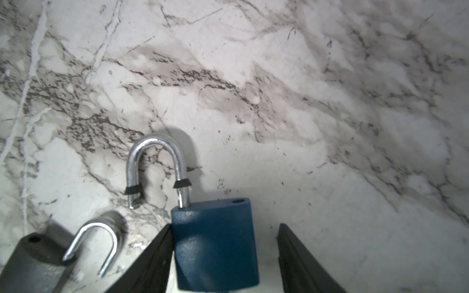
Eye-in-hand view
The TCP must translate sideways to align with the blue padlock at (215,241), by 0.5 centimeters left.
